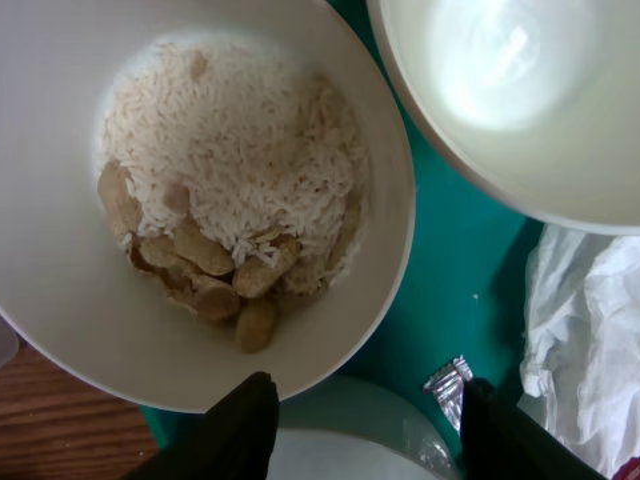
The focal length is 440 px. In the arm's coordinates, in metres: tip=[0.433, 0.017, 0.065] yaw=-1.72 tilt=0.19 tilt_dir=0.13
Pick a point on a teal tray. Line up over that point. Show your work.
Teal tray: pixel (454, 318)
Going straight down, the gripper lands at: (370, 355)
Offset right in the picture ≈ 0.028 m
Offset up in the picture ≈ -0.012 m (measured parallel to the ground, though from here the point appears above the landing spot)
Picture right, in the arm's axes = (cos(yaw), sin(yaw)) = (cos(-1.72), sin(-1.72)) = (-0.149, -0.989)
Picture up, in the arm's axes = (-sin(yaw), cos(yaw)) = (0.989, -0.149)
Move = offset right * picture right + offset up * picture up = 0.028 * (-0.149, -0.989) + (-0.012) * (0.989, -0.149) = (-0.016, -0.026) m
New position = tip + move = (0.433, 0.017) + (-0.016, -0.026) = (0.417, -0.009) m
Length of the move = sqrt((-0.016)^2 + (-0.026)^2) = 0.031 m
Lined up to begin with (within 0.02 m)? 0.031 >= 0.02, so no
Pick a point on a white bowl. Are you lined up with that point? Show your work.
White bowl: pixel (39, 52)
Going straight down, the gripper lands at: (370, 355)
Offset right in the picture ≈ -0.087 m
Offset up in the picture ≈ 0.074 m
Picture right, in the arm's axes = (cos(yaw), sin(yaw)) = (cos(-1.72), sin(-1.72)) = (-0.149, -0.989)
Picture up, in the arm's axes = (-sin(yaw), cos(yaw)) = (0.989, -0.149)
Move = offset right * picture right + offset up * picture up = -0.087 * (-0.149, -0.989) + 0.074 * (0.989, -0.149) = (0.086, 0.075) m
New position = tip + move = (0.433, 0.017) + (0.086, 0.075) = (0.519, 0.092) m
Length of the move = sqrt(0.086^2 + 0.075^2) = 0.114 m
Lined up (within 0.02 m)? 0.114 >= 0.02, so no
